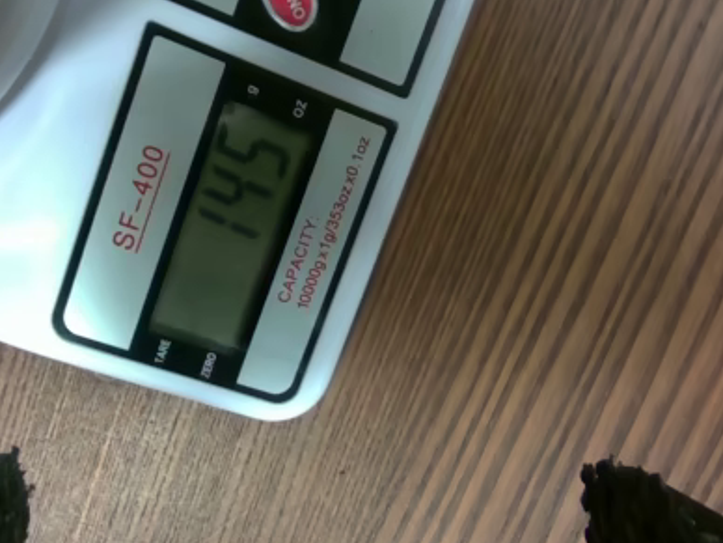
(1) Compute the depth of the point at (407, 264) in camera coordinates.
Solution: 0.15 m
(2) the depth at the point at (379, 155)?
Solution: 0.13 m
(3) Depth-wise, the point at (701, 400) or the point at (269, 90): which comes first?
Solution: the point at (269, 90)
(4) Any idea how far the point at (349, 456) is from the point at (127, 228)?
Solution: 0.08 m
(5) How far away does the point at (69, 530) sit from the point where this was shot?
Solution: 0.15 m
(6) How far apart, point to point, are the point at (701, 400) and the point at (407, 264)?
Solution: 0.09 m
